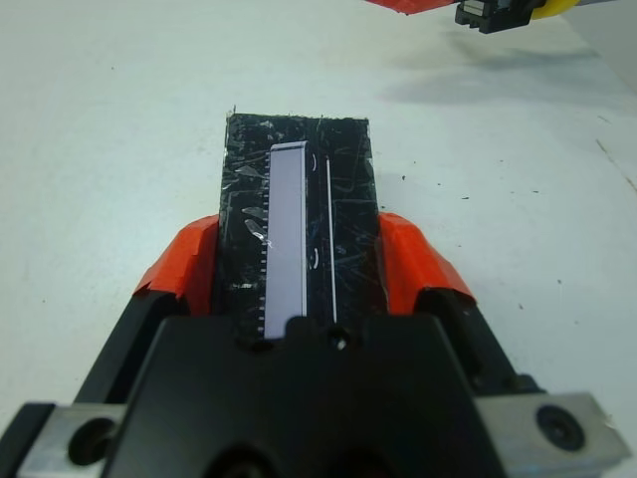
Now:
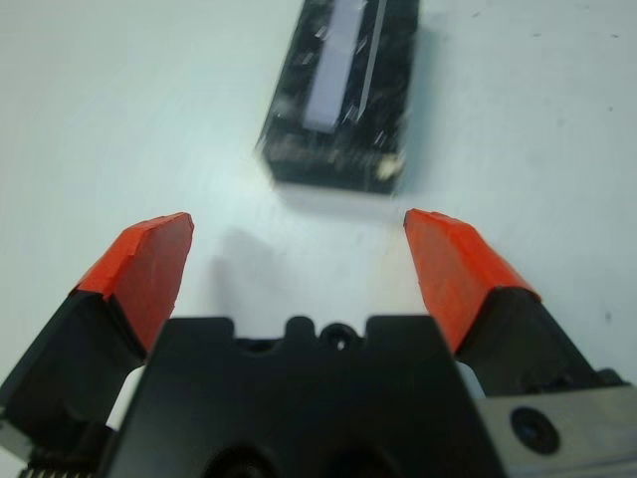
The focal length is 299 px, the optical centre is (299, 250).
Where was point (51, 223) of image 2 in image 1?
out of view
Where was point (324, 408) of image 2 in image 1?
on the gripper
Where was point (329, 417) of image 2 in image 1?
on the gripper
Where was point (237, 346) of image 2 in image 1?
on the gripper
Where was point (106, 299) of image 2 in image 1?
on the gripper
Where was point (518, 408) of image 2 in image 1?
on the gripper
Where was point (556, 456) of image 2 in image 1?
on the gripper
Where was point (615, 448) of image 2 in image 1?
on the gripper
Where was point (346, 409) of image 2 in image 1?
on the gripper
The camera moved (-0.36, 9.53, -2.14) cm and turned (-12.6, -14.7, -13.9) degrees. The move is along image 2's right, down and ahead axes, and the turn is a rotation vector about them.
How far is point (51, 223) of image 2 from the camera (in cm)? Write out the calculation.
In image 1: out of view, so can't triangulate
Depth by eye ≈ 15.9 cm
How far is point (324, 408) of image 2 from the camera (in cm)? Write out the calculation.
In image 1: it moves with the camera, so can't triangulate
Depth by eye ≈ 4.6 cm
